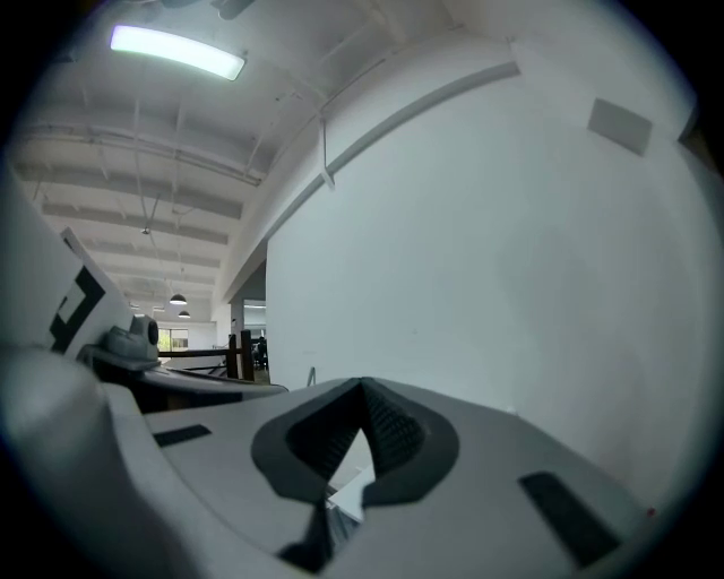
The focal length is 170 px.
Judging from the image, how far is pixel [518, 273] from pixel [473, 343]? Report lengths in millimetres.
233
distance from camera to pixel [236, 314]? Report lengths in millimetres.
3987
which is nearer, pixel [361, 278] or pixel [473, 343]
pixel [473, 343]
What is the direct line distance between pixel [411, 316] and pixel [250, 347]? Report lengths in millimetres.
2400
Depth of pixel [369, 255] from the viewer? Report lengths in millimetres.
715
How long would a straight line from pixel [361, 278] to pixel [236, 314] be? Report lengths in millimetres.
4763
